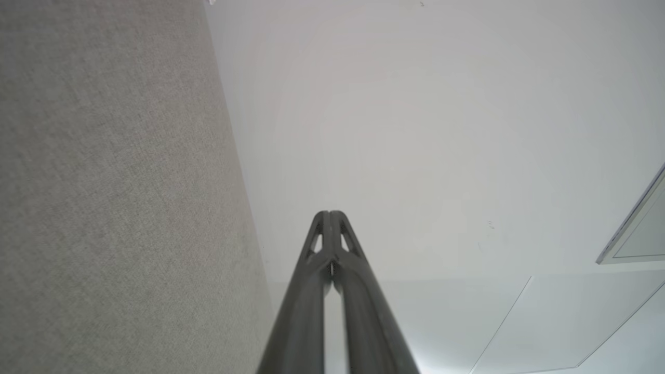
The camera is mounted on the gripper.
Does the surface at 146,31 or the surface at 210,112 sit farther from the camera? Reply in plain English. Comparing how far the surface at 146,31 and the surface at 210,112 are from the camera, the farther is the surface at 210,112.
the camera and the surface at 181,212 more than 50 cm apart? No.
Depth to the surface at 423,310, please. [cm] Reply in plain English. The surface at 423,310 has a depth from the camera of 93.7 cm.
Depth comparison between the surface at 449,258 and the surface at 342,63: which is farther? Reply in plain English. Comparing the surface at 449,258 with the surface at 342,63, the object at greater depth is the surface at 449,258.
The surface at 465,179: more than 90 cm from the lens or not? No.
